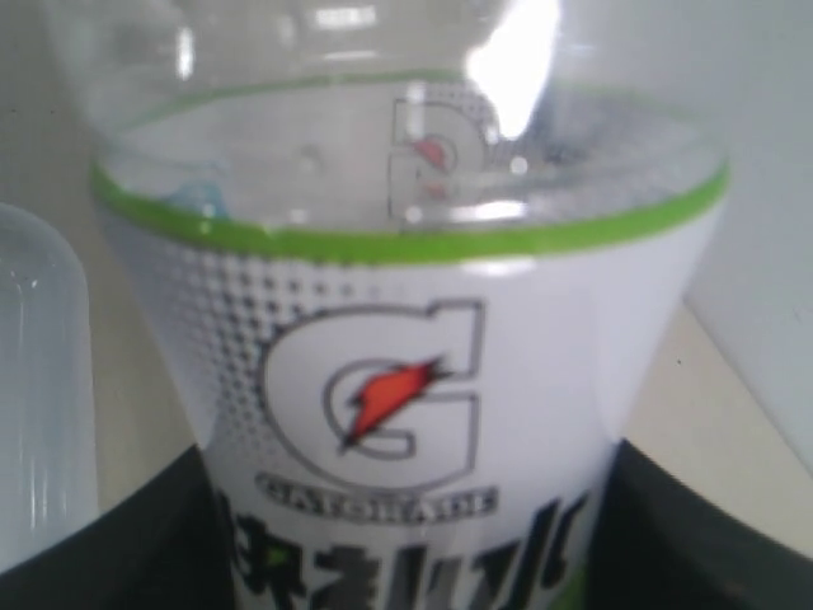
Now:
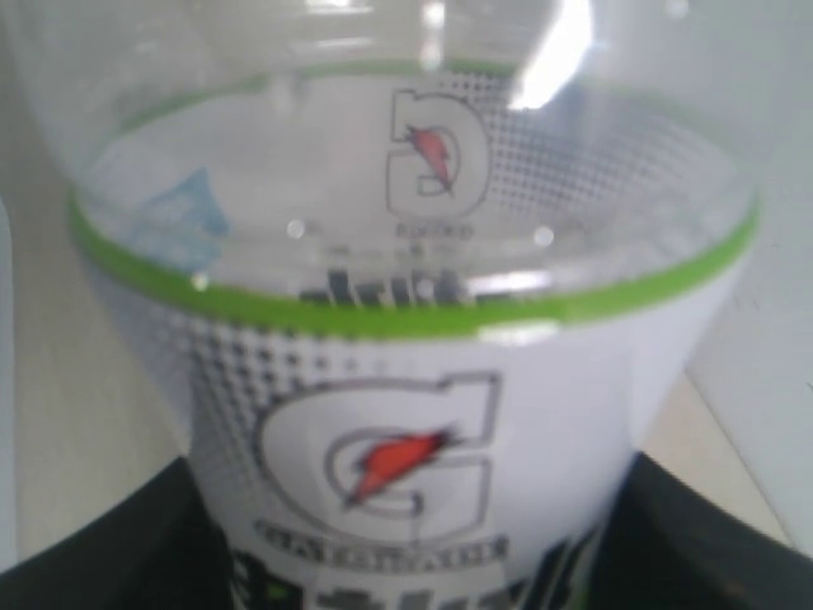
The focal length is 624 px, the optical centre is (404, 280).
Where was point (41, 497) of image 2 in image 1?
hidden
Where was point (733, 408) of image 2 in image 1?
[801, 432]
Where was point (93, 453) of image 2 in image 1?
hidden
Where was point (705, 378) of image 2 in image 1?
[769, 401]
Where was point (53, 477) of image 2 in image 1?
hidden
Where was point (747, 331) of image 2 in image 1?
[809, 351]
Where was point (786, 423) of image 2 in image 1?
out of view
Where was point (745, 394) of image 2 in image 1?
[812, 417]
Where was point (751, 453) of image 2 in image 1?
out of view
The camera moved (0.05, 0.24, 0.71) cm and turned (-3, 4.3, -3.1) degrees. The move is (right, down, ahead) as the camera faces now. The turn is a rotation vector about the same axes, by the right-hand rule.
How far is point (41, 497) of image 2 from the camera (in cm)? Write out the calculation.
In image 1: hidden, so can't triangulate
Depth by eye ≈ 15.8 cm
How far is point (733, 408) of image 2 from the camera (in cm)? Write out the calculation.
In image 1: (801, 432)
Lens distortion: small
Without the rotation = (801, 432) rotated by (3, -4.3, 3.1) degrees = (727, 411)
Disparity in x = 727 - 733 = -6 px, too small to triangulate
Depth by eye ≈ 27.9 cm
